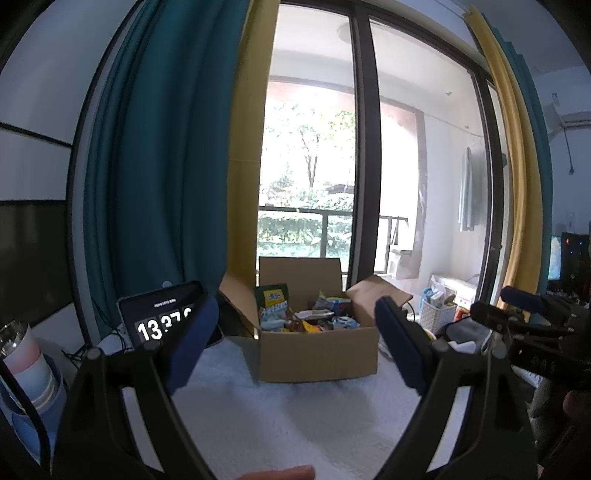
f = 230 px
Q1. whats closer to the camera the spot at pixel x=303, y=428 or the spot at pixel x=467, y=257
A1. The spot at pixel x=303, y=428

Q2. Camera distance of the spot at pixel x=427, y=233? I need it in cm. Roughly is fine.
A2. Approx. 215 cm

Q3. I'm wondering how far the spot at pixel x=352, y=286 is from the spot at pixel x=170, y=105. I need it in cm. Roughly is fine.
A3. Approx. 78 cm

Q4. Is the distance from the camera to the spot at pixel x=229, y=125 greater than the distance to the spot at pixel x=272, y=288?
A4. No

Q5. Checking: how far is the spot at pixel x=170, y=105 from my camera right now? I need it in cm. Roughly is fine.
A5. Approx. 44 cm

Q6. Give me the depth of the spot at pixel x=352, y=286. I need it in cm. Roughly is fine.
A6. Approx. 74 cm

